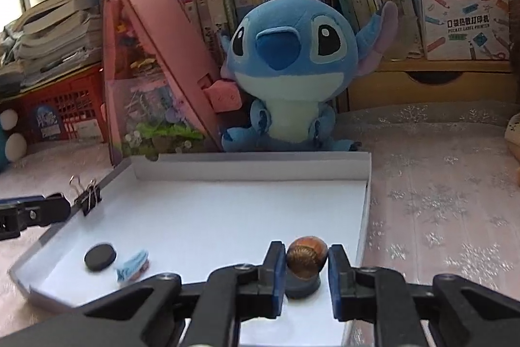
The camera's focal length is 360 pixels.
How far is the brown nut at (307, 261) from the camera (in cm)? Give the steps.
Actual size ≈ 1.6 cm
Edge pixels: (307, 236), (307, 279)
Apparent size = 279 − 236 = 43 px
Depth = focal length × actual size ÷ apparent size = 360 × 1.6 ÷ 43 = 13.4 cm
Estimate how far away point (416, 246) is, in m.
0.27
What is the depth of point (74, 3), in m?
0.43
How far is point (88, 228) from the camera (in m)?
0.34
